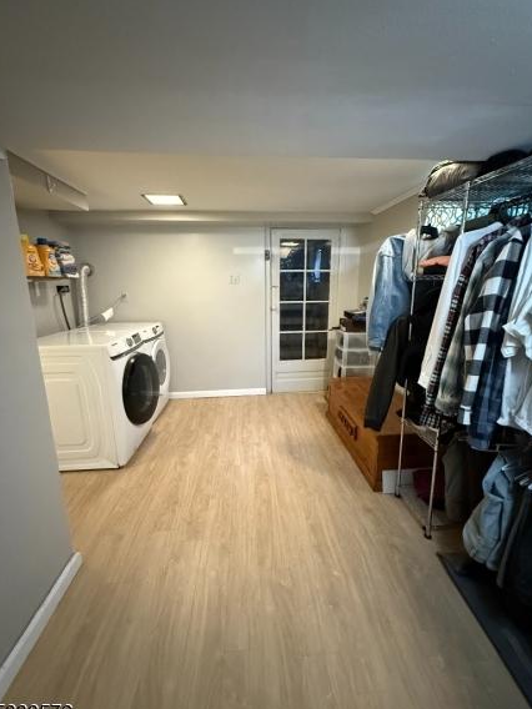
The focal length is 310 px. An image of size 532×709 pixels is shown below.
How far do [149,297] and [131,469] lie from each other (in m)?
1.86

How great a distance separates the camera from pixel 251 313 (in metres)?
3.51

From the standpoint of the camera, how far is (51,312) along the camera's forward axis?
2796 mm

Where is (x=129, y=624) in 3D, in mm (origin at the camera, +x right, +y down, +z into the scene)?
(-537, 1063, 1226)

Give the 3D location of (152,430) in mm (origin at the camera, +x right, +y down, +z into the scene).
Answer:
(-1049, 700, 2871)

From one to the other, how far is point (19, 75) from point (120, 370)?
167cm

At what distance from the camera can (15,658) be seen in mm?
1080

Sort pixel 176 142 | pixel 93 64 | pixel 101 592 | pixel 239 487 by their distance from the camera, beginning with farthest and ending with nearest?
1. pixel 239 487
2. pixel 101 592
3. pixel 176 142
4. pixel 93 64

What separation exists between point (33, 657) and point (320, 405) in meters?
2.74

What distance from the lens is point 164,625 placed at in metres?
1.22

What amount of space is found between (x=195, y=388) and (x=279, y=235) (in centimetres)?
200

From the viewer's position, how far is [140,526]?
1.73m

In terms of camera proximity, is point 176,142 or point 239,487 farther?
point 239,487

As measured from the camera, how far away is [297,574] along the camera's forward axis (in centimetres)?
143

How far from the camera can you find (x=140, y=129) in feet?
3.34

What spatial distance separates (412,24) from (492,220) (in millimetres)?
973

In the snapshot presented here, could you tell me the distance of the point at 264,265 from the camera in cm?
340

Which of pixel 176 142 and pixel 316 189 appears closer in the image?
pixel 176 142

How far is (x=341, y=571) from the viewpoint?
4.73 ft

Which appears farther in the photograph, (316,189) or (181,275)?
(181,275)

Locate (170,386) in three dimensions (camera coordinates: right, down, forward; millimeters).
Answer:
(-1109, 367, 3582)

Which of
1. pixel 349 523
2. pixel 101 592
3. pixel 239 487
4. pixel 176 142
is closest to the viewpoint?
pixel 176 142

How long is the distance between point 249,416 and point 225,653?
2.07 meters
